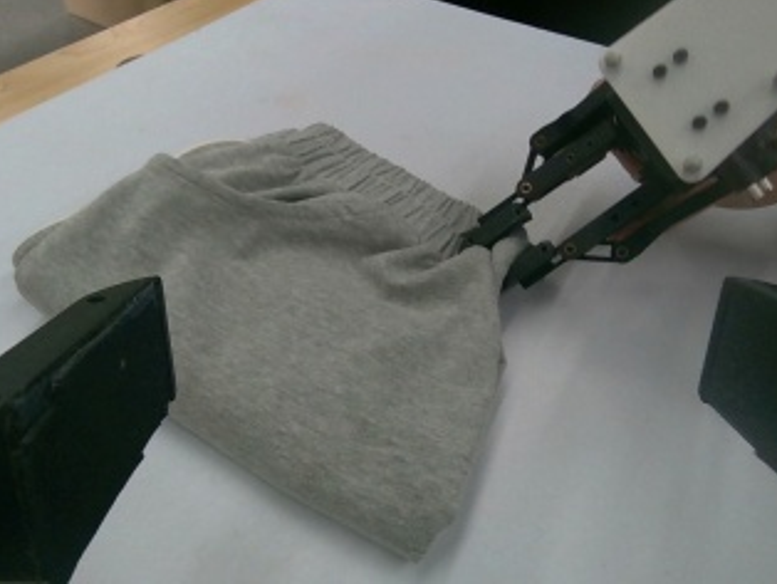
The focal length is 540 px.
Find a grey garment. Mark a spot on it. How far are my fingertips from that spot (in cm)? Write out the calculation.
Where the fingertips would meet: at (426, 296), depth ≈ 11.2 cm
Grey garment: at (332, 305), depth ≈ 24.0 cm
Forward = object depth - fingertip depth = 24.0 - 11.2 = 12.8 cm
Right of the fingertips ≈ -3.0 cm
Down from the fingertips ≈ 0.6 cm
Total distance = sqrt(forward^2 + right^2 + down^2) = sqrt(12.8^2 + (-3.0)^2 + 0.6^2) = 13.2 cm
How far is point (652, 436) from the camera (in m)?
0.236
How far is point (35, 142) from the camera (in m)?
0.352
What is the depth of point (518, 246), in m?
0.269
